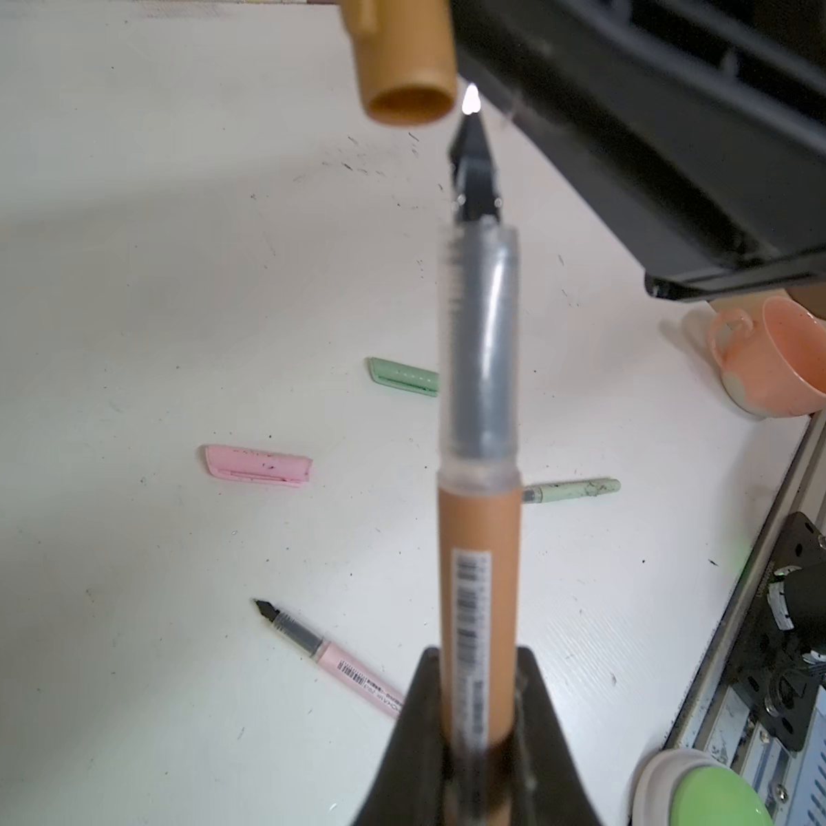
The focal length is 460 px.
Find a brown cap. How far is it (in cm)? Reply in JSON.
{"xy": [398, 32], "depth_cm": 5.6}
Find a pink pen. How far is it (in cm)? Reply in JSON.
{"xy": [334, 661], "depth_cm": 24.7}
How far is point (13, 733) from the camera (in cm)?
19.4
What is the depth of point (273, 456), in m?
0.275
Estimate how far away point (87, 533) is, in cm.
23.3
